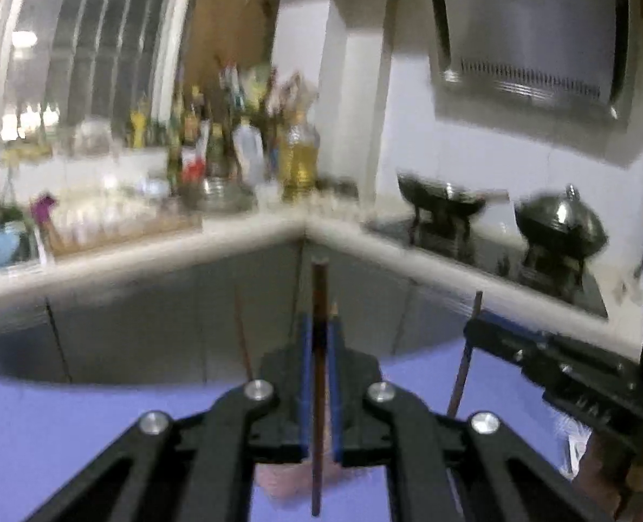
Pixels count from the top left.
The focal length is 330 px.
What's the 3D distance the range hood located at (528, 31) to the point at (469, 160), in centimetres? 56.4 centimetres
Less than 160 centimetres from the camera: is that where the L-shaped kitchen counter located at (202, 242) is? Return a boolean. true
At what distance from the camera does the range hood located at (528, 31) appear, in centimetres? 70.8 centimetres
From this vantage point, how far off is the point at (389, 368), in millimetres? 596 millimetres
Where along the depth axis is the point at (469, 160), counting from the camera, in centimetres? 115.8 centimetres
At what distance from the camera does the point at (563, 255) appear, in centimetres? 73.4 centimetres
